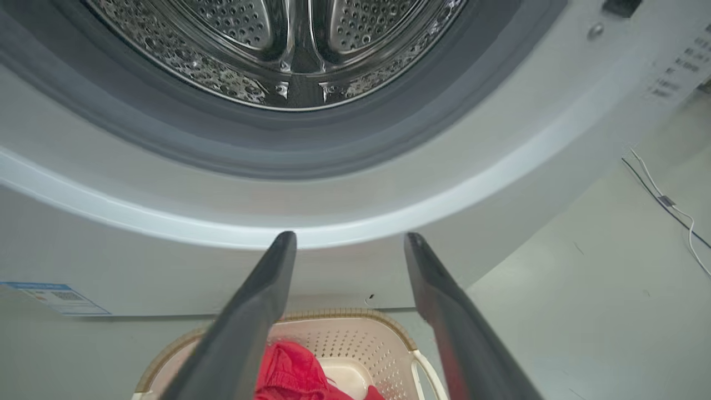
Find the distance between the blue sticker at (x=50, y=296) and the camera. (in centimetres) The depth of the blue sticker at (x=50, y=296) is 28.6 centimeters.
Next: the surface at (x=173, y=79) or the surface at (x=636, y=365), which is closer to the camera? From the camera's viewpoint, the closer of the surface at (x=173, y=79) and the surface at (x=636, y=365) is the surface at (x=173, y=79).
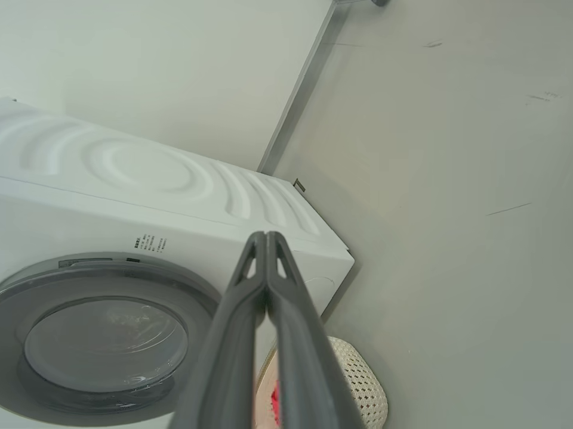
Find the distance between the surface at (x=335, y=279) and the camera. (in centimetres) The depth of the surface at (x=335, y=279) is 57.6 centimeters.
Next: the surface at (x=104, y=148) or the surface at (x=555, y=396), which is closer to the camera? From the camera's viewpoint, the closer of the surface at (x=104, y=148) and the surface at (x=555, y=396) is the surface at (x=555, y=396).
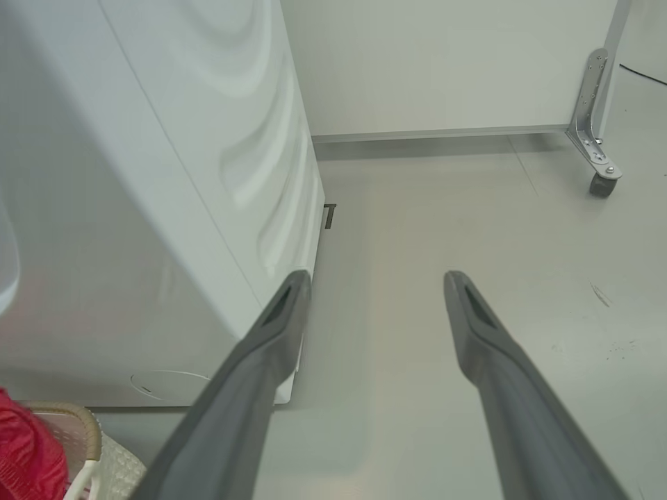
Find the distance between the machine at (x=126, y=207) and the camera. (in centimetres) The depth of the machine at (x=126, y=207) is 18.7 centimeters.
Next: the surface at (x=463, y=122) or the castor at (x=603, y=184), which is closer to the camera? From the camera's viewpoint, the closer of the surface at (x=463, y=122) and the castor at (x=603, y=184) is the castor at (x=603, y=184).
